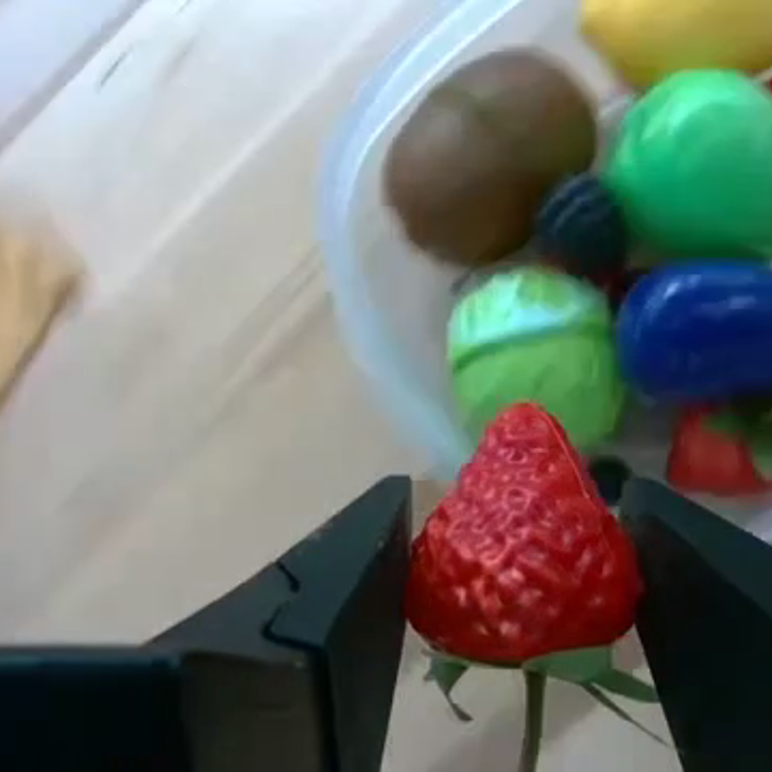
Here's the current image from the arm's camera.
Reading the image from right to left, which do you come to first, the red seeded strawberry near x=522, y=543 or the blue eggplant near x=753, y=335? the blue eggplant
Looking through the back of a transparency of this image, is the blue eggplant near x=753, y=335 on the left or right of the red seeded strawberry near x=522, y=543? left
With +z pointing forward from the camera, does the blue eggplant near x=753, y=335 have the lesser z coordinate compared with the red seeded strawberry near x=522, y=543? no
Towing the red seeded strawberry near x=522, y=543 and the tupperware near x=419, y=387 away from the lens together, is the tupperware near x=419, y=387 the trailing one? no
